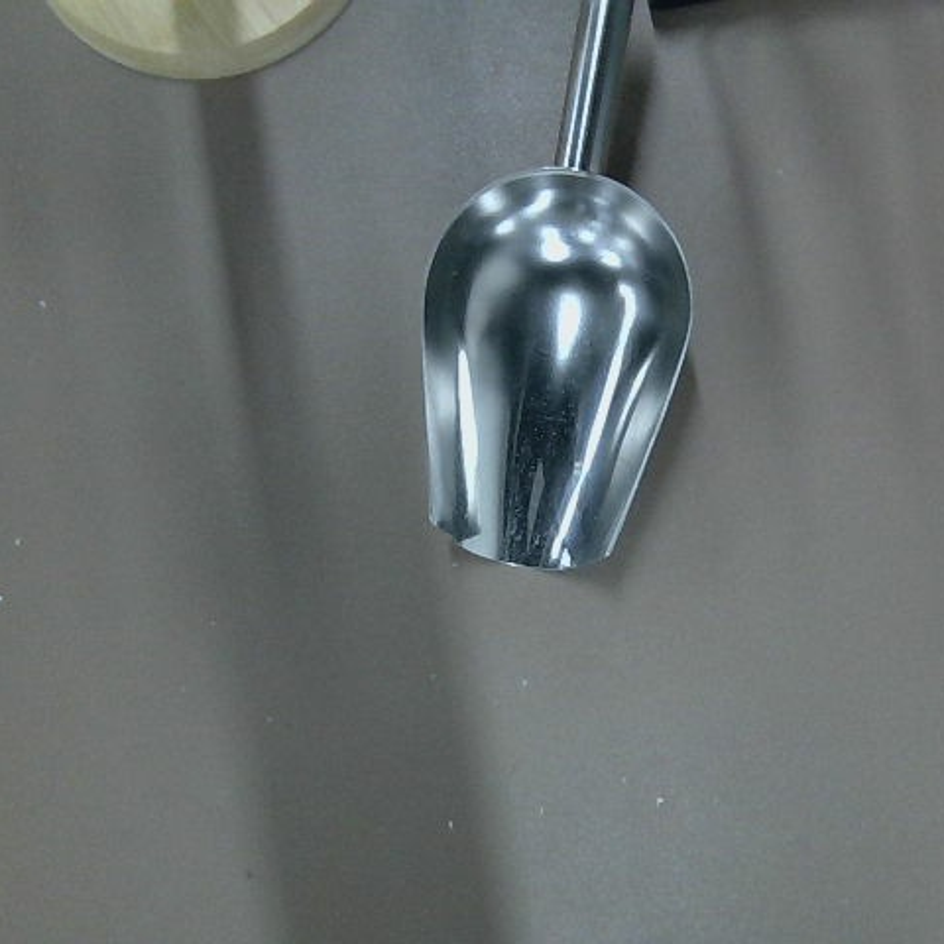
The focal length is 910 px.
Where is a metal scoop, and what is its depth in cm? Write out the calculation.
Position in the image: (555, 412)
Edges: (427, 285), (689, 285)
Size in pixels = 689 − 427 = 262 px
True size ≈ 9.3 cm
Distance = focal length × true size / size in pixels = 910 × 9.3 / 262 = 32.3 cm
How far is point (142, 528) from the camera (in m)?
0.362
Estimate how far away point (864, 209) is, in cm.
36.2
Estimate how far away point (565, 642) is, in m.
0.357
